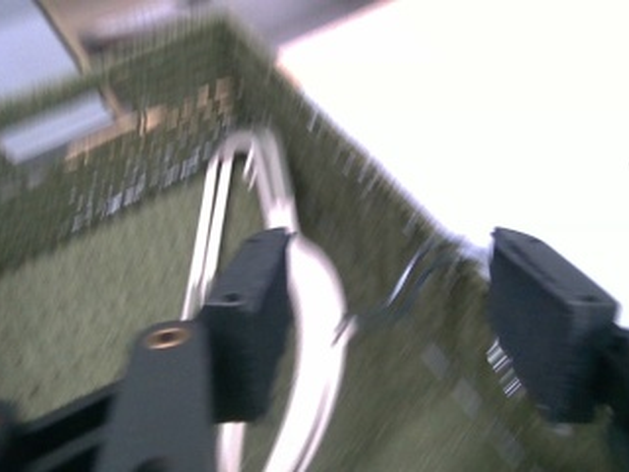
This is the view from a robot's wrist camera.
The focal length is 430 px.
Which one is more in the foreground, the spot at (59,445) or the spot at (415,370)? the spot at (59,445)
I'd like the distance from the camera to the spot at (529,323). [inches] 3.1 inches
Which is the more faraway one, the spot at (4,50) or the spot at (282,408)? the spot at (4,50)
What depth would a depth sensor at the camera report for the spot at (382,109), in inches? 15.7 inches
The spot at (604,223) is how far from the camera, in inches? 11.5 inches
